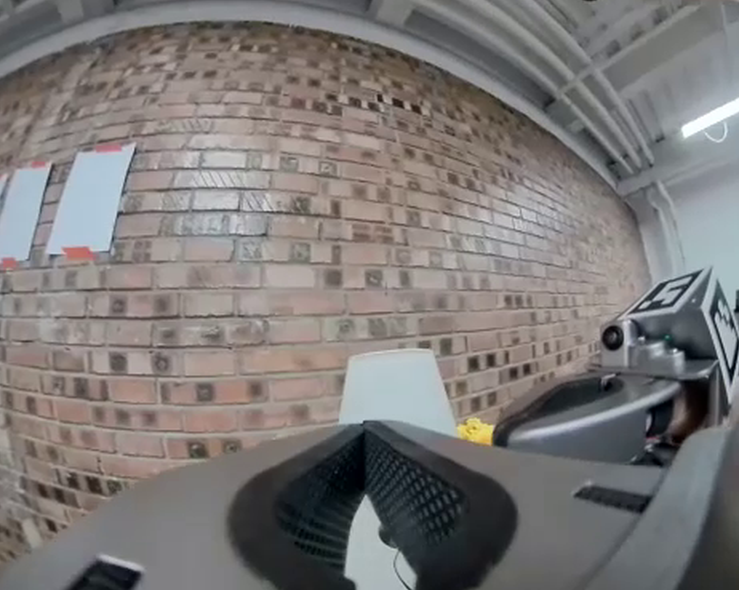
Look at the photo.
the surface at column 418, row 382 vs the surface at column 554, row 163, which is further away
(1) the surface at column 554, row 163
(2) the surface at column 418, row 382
(1)
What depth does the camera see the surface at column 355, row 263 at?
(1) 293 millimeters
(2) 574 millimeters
(2)
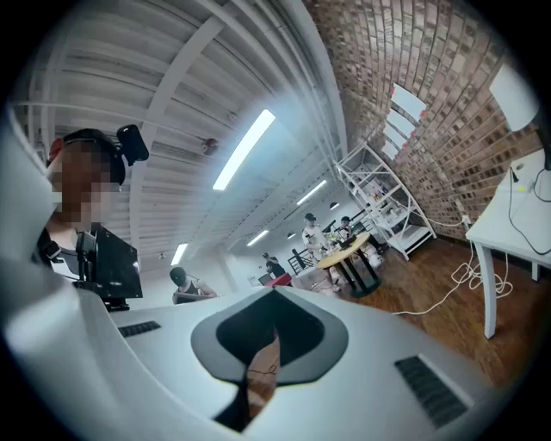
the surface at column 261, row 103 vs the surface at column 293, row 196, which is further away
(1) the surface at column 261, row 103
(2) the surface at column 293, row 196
(2)
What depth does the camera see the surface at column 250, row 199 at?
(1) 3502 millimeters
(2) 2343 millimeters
(1)
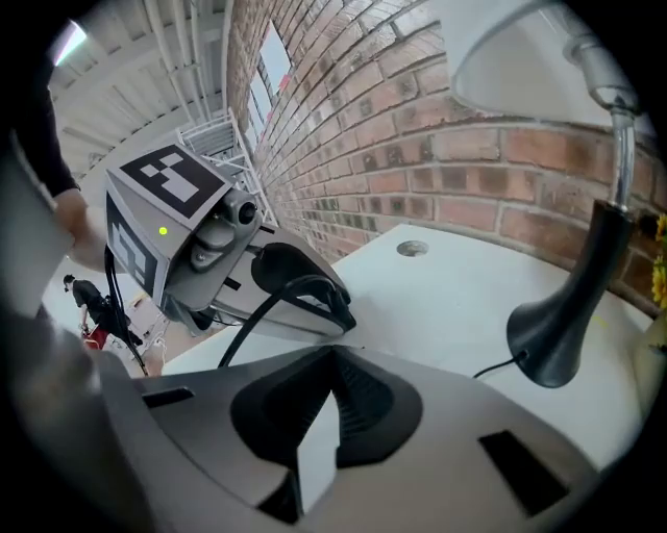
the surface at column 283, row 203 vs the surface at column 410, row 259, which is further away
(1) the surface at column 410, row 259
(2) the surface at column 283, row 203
(2)
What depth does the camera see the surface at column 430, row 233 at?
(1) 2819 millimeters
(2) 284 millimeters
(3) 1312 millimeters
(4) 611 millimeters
(2)
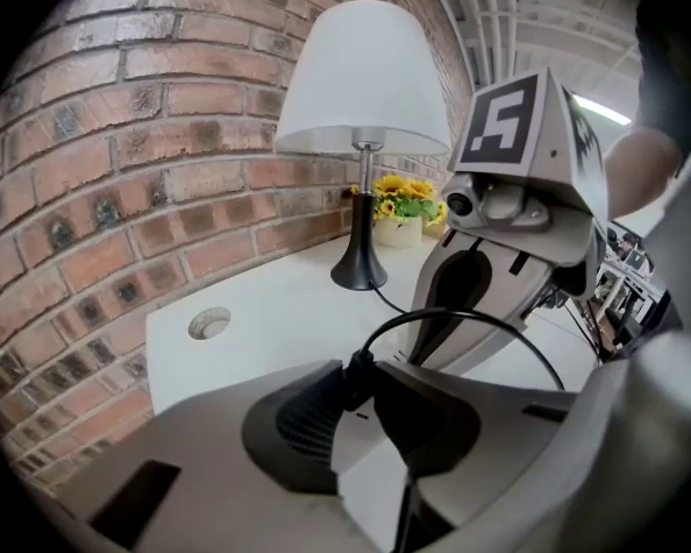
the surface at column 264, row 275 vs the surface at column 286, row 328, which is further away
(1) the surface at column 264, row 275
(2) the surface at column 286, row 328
(1)
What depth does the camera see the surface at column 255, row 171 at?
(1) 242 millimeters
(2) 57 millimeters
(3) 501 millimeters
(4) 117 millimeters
(1)
